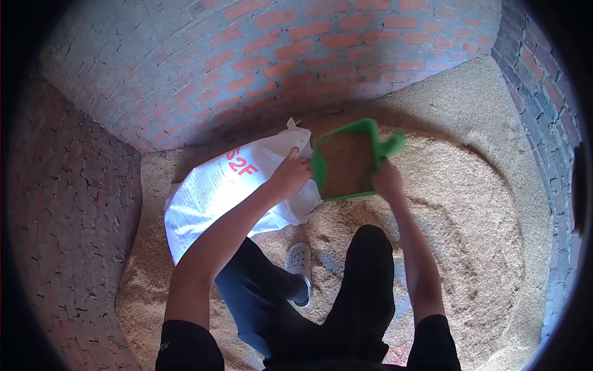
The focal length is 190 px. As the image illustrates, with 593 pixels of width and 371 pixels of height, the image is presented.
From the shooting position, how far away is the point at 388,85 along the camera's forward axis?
33.54 inches

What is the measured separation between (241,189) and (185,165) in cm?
81.5

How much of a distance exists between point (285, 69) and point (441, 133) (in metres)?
0.84

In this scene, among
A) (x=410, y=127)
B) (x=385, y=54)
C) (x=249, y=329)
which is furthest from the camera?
(x=410, y=127)

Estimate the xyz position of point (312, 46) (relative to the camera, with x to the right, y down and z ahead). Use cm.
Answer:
(6.0, -59.1, 62.0)

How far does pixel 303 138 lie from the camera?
0.55 meters

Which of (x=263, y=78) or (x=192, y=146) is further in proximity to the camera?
(x=192, y=146)

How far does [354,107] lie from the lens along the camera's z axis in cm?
101.1

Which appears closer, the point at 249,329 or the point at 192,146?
the point at 249,329

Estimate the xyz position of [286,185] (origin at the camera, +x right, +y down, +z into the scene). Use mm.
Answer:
(-25, -10, 436)

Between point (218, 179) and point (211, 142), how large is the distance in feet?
2.29

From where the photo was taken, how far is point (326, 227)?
0.83m

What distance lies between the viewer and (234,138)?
120.8 cm

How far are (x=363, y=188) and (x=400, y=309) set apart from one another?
0.58 m

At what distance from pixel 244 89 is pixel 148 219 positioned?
107.5 centimetres

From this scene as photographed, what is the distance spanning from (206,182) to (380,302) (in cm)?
74.6

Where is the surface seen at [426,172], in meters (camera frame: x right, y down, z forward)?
(0.615, -0.085, 0.753)

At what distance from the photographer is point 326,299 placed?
0.73 meters

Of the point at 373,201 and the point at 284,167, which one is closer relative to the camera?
the point at 284,167

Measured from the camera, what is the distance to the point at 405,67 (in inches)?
27.71

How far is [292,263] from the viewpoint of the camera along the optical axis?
30.28 inches

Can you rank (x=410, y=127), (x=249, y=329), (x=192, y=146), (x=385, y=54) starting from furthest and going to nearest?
(x=192, y=146), (x=410, y=127), (x=385, y=54), (x=249, y=329)

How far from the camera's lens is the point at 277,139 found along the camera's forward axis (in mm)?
554
